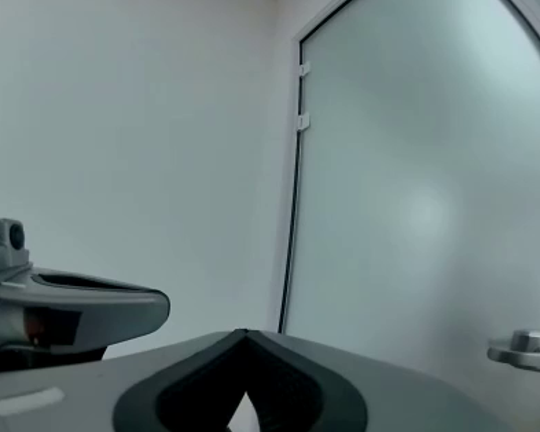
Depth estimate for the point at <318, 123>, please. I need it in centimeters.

78.2cm

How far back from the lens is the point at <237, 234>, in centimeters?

78.4cm

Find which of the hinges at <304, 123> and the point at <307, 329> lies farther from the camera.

the hinges at <304, 123>

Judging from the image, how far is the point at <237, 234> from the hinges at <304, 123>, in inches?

21.4in

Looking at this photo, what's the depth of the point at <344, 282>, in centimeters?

56.7cm

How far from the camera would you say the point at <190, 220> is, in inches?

27.9in

